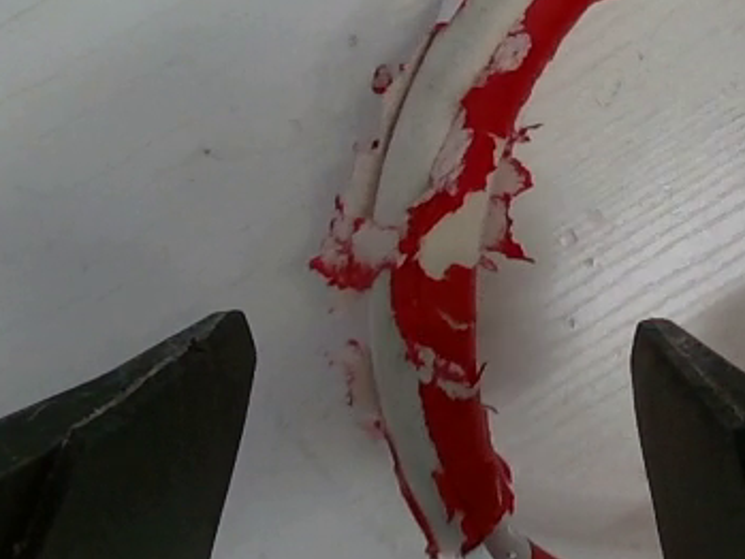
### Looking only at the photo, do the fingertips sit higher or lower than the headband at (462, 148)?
Lower

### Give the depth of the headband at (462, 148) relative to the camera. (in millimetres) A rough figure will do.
145 mm

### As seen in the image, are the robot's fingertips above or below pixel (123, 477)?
Above

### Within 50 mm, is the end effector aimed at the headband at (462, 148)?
Yes

